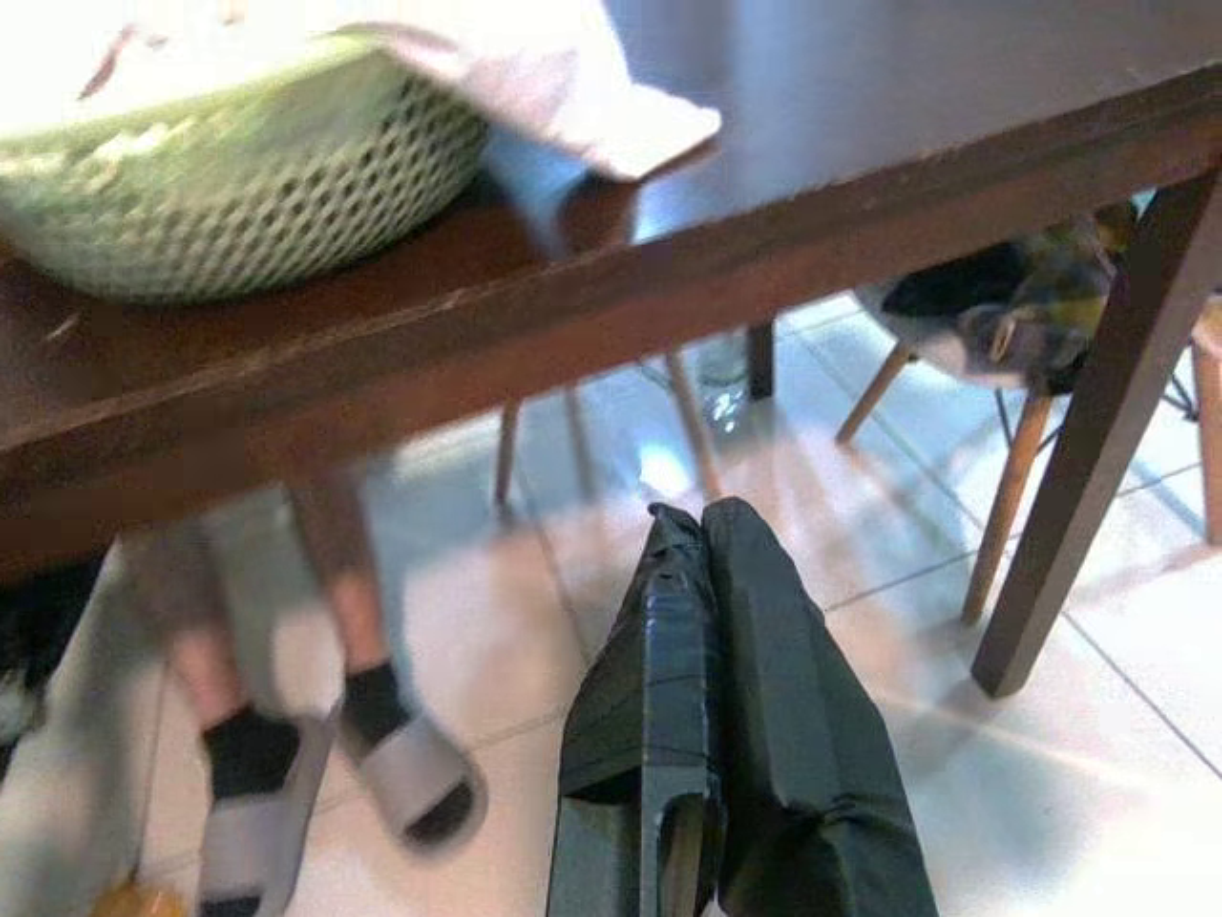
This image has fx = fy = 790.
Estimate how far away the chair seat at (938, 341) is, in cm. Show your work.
Actual size ≈ 4.8 cm
Edge pixels: (923, 360), (956, 320)
Apparent size = √((956 − 923)² + (360 − 320)²) = 52 px
Depth = focal length × actual size ÷ apparent size = 790 × 4.8 ÷ 52 = 72.9 cm
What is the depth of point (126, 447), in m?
0.321
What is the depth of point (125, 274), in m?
0.325
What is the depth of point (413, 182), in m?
0.344
